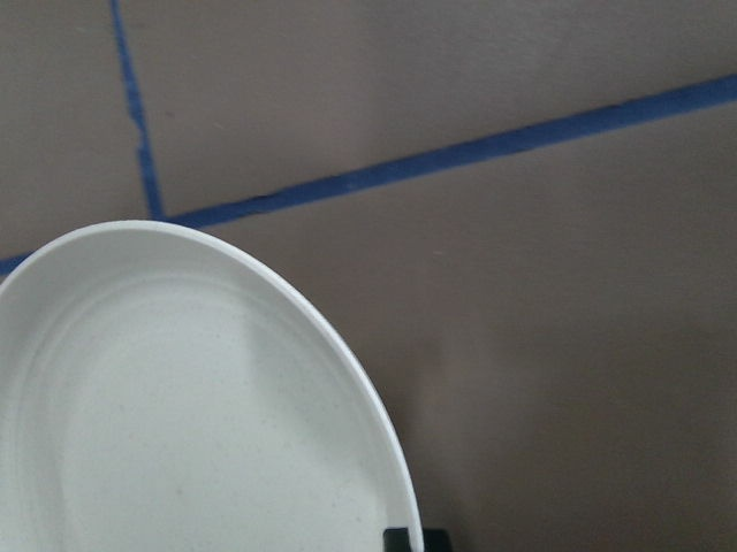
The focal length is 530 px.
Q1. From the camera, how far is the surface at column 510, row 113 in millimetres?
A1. 228 mm.

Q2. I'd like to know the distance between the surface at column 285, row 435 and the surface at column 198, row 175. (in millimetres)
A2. I get 156 mm.

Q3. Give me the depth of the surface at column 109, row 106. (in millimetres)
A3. Estimated at 293 mm.

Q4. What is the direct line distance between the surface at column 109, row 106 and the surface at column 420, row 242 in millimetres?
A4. Roughly 190 mm in a straight line.

